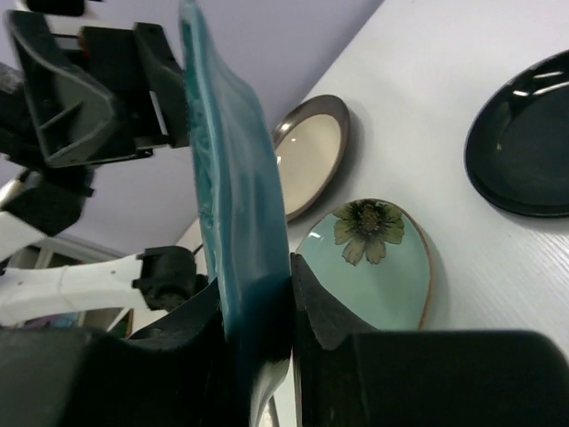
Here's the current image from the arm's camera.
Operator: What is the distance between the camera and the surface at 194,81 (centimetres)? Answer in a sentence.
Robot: The surface at 194,81 has a depth from the camera of 9 centimetres.
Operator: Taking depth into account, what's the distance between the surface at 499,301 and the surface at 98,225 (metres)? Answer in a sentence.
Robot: The distance of the surface at 499,301 from the surface at 98,225 is about 0.77 metres.
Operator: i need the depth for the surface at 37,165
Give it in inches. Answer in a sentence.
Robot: From the viewpoint of this photo, the surface at 37,165 is 13 inches away.
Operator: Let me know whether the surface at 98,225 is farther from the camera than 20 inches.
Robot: Yep
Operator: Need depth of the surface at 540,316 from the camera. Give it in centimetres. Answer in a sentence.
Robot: The surface at 540,316 is at a depth of 25 centimetres.
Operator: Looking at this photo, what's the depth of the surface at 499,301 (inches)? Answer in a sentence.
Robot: From the viewpoint of this photo, the surface at 499,301 is 11 inches away.
